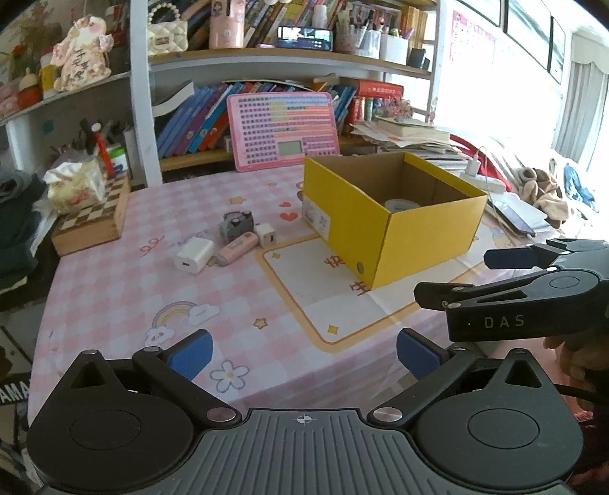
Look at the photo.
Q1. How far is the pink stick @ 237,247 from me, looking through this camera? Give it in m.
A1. About 0.424 m

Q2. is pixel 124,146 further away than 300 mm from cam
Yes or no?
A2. Yes

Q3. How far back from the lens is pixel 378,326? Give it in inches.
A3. About 13.3 in

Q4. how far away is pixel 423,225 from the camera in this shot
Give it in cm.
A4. About 35.4 cm

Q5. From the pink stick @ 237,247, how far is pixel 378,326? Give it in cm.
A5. About 23.4 cm

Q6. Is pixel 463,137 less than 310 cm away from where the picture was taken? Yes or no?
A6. Yes

